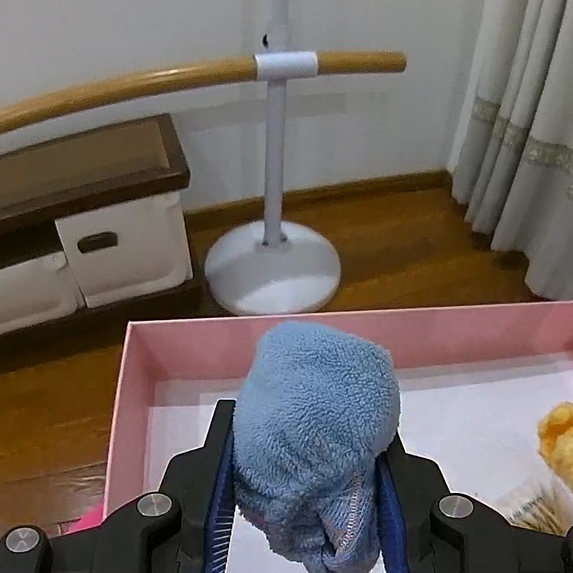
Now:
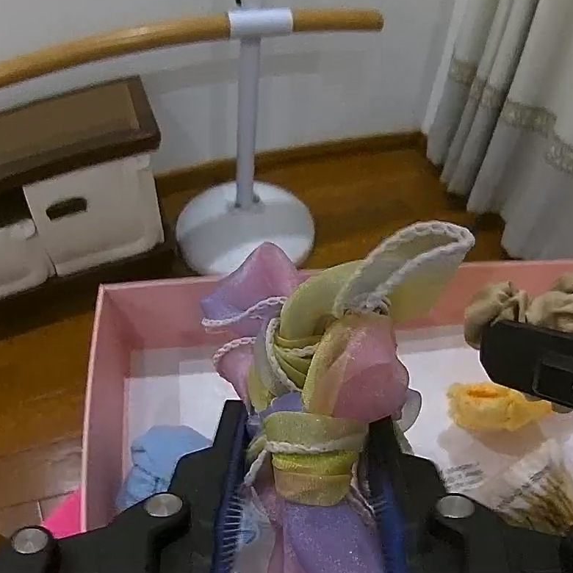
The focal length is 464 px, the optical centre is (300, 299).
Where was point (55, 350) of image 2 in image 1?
[83, 379]
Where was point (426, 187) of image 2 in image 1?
[451, 227]
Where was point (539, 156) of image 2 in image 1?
[562, 193]
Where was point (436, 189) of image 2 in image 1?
[461, 228]
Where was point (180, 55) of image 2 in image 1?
[209, 95]
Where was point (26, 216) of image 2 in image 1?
[57, 248]
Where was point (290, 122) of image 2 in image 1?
[317, 161]
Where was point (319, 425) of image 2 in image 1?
moved
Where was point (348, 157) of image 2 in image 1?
[375, 196]
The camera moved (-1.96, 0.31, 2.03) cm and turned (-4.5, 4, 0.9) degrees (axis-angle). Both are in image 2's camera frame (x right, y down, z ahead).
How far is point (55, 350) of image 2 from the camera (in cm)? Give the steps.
Same point in image 1: (83, 379)
Lens distortion: too large to triangulate
Depth by eye ≈ 104.5 cm
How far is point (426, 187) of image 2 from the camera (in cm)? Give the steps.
Same point in image 1: (451, 227)
Lens distortion: too large to triangulate
Depth by eye ≈ 145.8 cm
